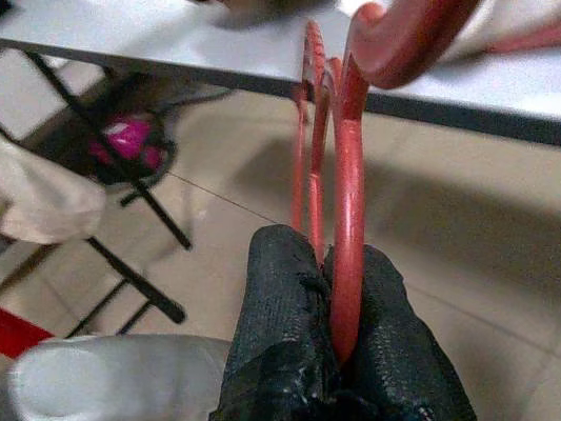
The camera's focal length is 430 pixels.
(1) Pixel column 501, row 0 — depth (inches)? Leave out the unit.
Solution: 7.5
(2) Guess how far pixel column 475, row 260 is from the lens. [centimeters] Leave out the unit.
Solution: 86.1
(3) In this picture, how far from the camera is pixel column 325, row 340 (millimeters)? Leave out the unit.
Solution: 59
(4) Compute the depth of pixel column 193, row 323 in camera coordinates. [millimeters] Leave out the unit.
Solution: 1030
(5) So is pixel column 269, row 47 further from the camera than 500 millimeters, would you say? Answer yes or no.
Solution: No.
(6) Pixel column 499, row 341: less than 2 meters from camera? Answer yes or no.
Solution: Yes.
